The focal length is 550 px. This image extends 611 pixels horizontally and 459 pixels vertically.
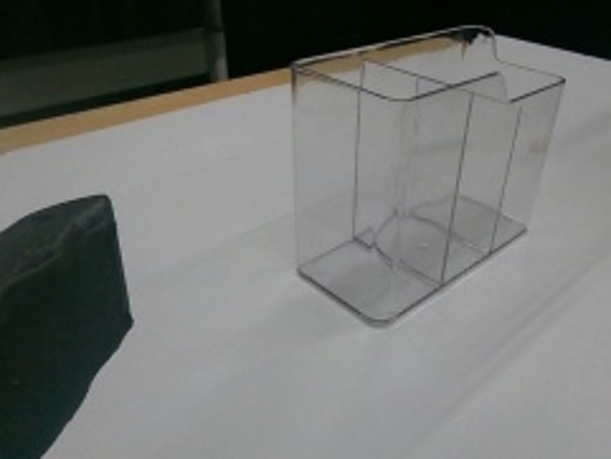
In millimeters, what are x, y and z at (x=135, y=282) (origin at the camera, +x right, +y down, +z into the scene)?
(-78, 25, 264)

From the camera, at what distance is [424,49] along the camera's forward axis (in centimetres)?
26.9

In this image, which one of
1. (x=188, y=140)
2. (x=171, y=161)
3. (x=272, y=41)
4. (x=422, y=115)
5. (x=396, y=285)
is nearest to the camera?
(x=422, y=115)

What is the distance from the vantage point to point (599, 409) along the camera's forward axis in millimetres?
193

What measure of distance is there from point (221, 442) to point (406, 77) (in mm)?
171

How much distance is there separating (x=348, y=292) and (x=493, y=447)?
9.0 centimetres

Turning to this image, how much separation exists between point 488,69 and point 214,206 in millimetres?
172

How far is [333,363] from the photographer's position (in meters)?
0.22

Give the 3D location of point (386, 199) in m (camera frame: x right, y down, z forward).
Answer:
(0.032, -0.012, 0.209)

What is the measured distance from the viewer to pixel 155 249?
288mm

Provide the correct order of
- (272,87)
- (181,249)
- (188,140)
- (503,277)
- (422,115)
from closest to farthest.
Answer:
1. (422,115)
2. (503,277)
3. (181,249)
4. (188,140)
5. (272,87)

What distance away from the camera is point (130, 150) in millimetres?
394

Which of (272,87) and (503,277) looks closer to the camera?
(503,277)

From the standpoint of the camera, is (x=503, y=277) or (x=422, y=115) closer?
(x=422, y=115)

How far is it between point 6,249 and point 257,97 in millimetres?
444

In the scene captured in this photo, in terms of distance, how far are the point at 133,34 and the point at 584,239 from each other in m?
1.77

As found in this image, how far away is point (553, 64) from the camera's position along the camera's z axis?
64.0cm

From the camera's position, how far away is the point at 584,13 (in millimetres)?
874

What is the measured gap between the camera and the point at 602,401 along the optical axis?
19.6cm

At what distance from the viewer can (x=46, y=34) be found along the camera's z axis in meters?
1.64

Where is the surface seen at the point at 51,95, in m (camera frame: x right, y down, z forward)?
(-0.731, -0.391, 1.666)

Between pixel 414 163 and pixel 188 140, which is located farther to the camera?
pixel 188 140

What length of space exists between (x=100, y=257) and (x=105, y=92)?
1841 millimetres
